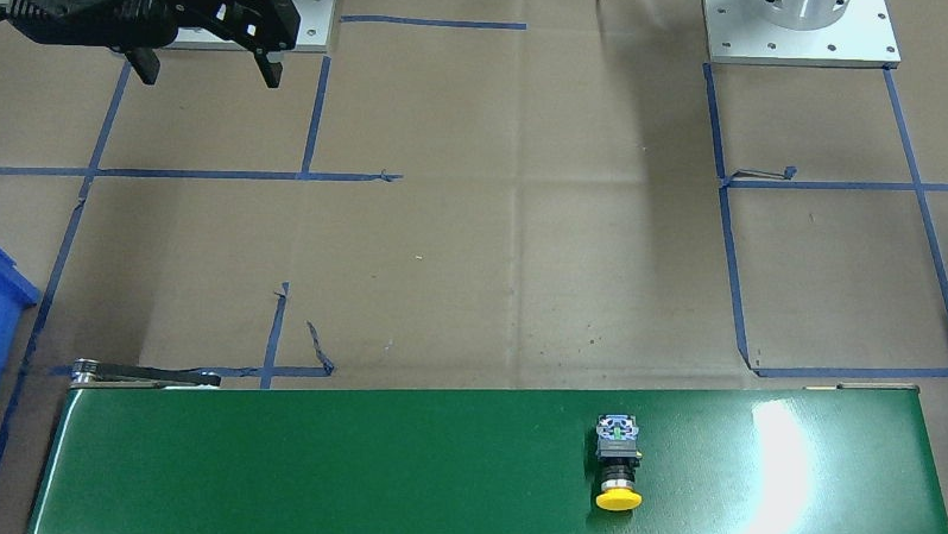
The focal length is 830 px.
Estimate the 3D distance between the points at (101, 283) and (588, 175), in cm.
54.3
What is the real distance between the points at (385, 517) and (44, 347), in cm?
41.9
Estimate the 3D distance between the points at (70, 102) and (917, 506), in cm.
103.1
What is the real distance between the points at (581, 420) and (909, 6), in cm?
77.5
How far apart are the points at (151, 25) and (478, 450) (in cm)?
44.4
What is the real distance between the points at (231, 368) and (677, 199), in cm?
51.9
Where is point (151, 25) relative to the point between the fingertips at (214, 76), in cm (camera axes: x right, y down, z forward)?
4.0, 0.7, -16.7
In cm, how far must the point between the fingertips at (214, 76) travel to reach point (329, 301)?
32.4
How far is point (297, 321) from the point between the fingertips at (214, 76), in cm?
32.5
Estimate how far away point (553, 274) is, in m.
0.912
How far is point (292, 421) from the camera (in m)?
0.746
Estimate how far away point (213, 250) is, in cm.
90.8
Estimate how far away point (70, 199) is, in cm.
93.6
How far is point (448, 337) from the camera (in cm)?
87.1
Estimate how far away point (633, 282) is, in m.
0.912
